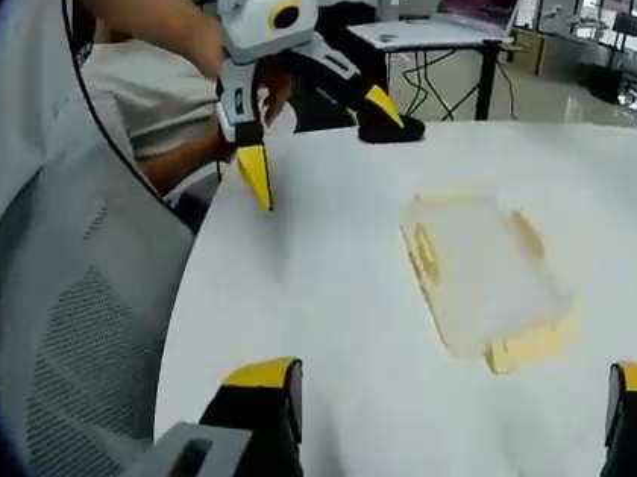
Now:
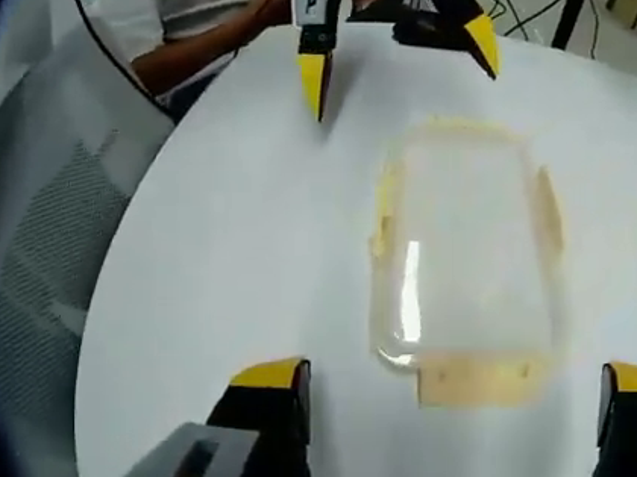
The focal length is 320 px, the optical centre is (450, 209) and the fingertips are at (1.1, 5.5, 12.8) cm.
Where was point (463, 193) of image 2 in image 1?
[467, 238]
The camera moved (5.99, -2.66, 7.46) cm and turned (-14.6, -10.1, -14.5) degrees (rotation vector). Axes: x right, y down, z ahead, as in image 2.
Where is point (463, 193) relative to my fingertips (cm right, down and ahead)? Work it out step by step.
In image 1: (467, 238)
Lens distortion: small
With the camera's turn undone = (467, 238) rotated by (14.6, 10.1, 14.5) degrees = (527, 167)
Shift in x = 527 - 463 = 64 px
Pixels from centre = 527 - 450 = 77 px
Depth = (focal length · move right - pixels from centre · move ahead) / shift = (320 · 5.99 - 77 · 7.46) / 64 = (1916.8 - 574.42) / 64 = 1342.38 / 64 = 21.0 cm
Right of the camera = (x - centre x) · depth / focal length = (463 - 450) · 21.0 / 320 = 0.9 cm
Down from the camera = (y - centre y) · depth / focal length = (193 - 209) · 21.0 / 320 = -1.1 cm
Offset = (right, down, depth) - fingertips = (0.9, -1.1, 21.0) - (1.1, 5.5, 12.8) = (-0.2, -6.6, 8.2) cm
Would closing now pinch that exact spot? no
